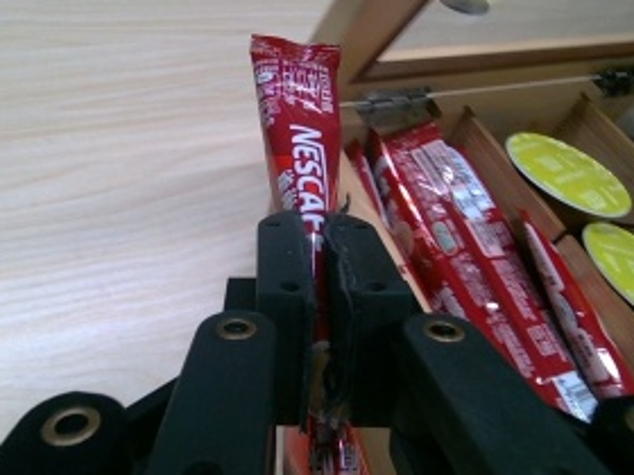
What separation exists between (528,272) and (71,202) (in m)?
0.21

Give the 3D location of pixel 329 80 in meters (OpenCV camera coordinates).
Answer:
(0.003, -0.040, 0.125)

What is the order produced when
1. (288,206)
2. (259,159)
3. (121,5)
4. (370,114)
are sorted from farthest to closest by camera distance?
(121,5) > (259,159) > (370,114) > (288,206)

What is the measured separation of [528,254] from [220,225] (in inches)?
5.56

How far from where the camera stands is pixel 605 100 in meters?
0.25

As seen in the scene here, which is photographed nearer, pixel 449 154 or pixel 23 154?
pixel 449 154

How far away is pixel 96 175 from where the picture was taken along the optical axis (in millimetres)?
250

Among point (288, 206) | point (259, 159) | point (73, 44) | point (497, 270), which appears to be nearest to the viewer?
point (288, 206)

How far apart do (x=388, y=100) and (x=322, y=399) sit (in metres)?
0.15

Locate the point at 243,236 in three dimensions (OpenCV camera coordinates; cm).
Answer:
(-3.8, -0.1, 24.8)

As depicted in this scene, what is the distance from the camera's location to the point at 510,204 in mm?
205

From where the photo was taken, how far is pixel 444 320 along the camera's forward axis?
0.07m

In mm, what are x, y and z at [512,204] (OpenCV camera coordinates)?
(78, -13, 204)

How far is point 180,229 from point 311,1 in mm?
254

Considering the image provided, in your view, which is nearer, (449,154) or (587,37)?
(449,154)

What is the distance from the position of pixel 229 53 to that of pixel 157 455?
0.33 meters

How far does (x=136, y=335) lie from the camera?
0.676 feet

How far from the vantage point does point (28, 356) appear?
190mm

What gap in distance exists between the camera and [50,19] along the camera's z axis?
318mm

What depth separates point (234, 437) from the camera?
5.1cm

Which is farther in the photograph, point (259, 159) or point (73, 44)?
point (73, 44)

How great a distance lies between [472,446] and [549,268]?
5.33 inches

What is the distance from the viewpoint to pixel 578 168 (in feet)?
0.70
